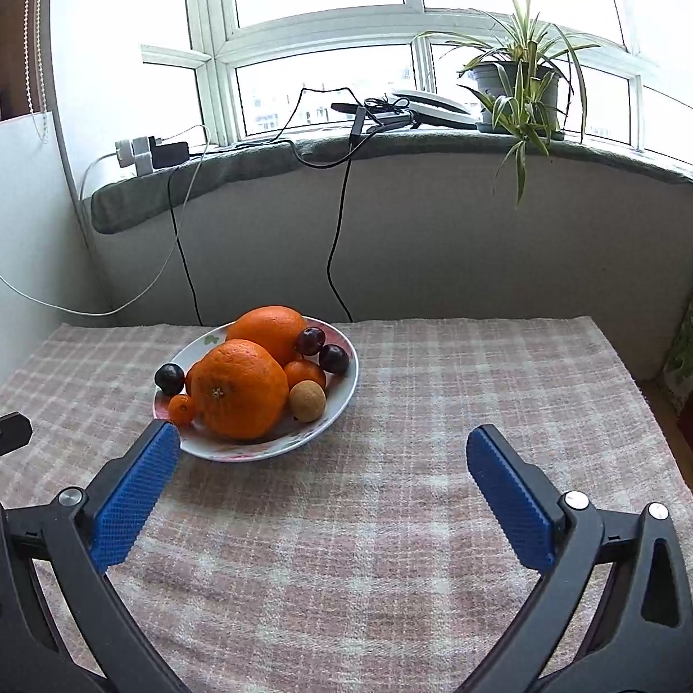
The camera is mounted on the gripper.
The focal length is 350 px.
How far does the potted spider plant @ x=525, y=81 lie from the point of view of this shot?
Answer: About 25.0 centimeters
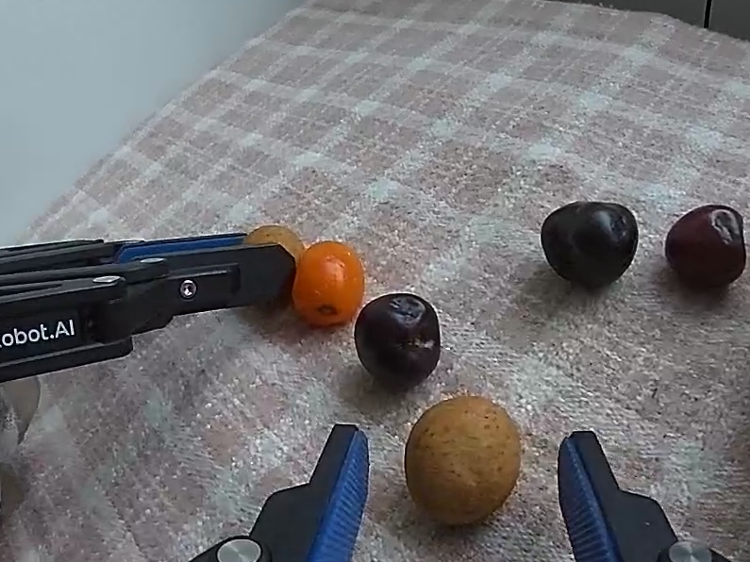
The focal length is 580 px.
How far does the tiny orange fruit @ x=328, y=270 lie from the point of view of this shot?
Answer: About 17.7 centimeters
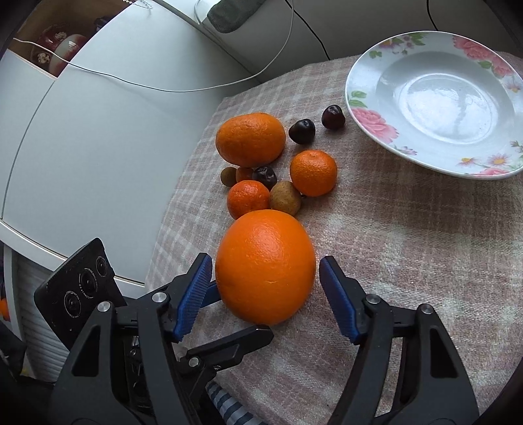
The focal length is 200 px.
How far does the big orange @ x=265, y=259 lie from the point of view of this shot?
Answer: About 10.0 centimeters
